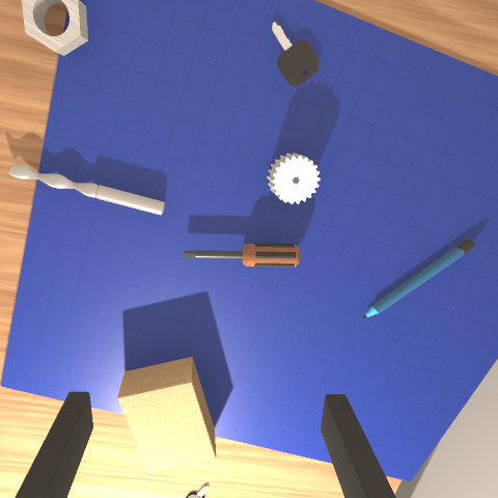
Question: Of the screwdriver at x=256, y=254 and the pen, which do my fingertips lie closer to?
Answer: Closest is the screwdriver.

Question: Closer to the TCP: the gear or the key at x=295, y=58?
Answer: I'd say the gear.

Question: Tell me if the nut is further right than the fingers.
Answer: no

